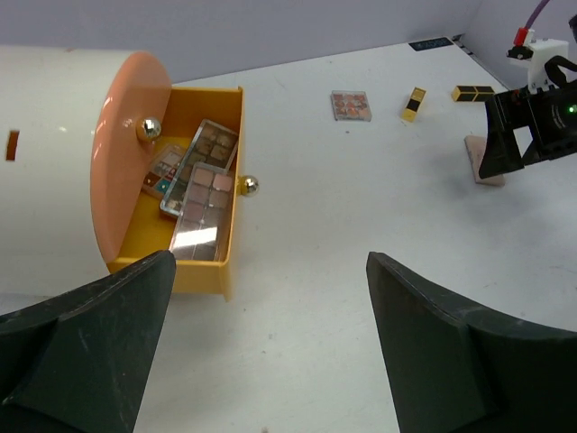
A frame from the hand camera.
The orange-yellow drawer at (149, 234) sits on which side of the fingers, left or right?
left

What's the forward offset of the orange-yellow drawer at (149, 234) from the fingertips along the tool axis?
139 mm

